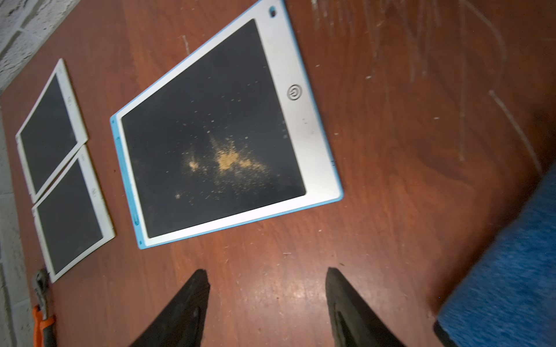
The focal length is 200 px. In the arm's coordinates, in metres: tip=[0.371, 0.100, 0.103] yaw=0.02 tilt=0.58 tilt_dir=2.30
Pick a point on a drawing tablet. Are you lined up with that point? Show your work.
Drawing tablet: at (210, 135)
Spot straight below the gripper: (310, 227)
Error right in the image ≈ -0.110 m
Error up in the image ≈ 0.083 m
Image right, in the arm's axes = (cos(yaw), sin(yaw)) = (cos(0.02), sin(0.02)) = (1.000, 0.020)
Image up, in the arm's axes = (-sin(yaw), cos(yaw)) = (-0.020, 1.000)
Move = error right × image right + error up × image up = -0.110 × (1.000, 0.020) + 0.083 × (-0.020, 1.000) = (-0.112, 0.081) m
New position = tip + move = (0.371, 0.100) + (-0.112, 0.081) = (0.259, 0.181) m
Distance to move = √((-0.112)² + 0.081²) = 0.138 m
Lined up (within 0.02 m)? 0.138 ≥ 0.02, so no
